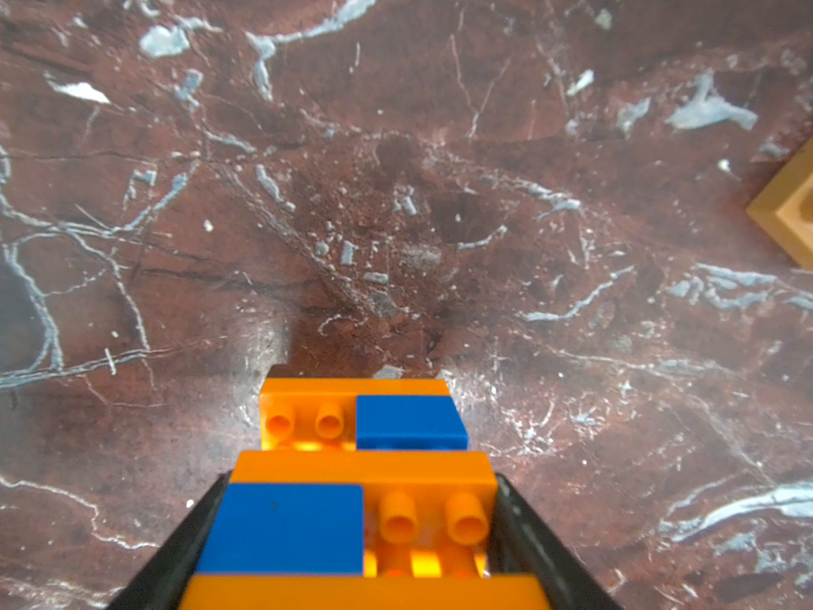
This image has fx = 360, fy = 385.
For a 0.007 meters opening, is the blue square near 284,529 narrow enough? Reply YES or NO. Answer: NO
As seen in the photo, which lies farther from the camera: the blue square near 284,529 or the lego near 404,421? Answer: lego
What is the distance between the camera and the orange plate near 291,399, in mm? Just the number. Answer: 115
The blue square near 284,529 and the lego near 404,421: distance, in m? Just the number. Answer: 0.044
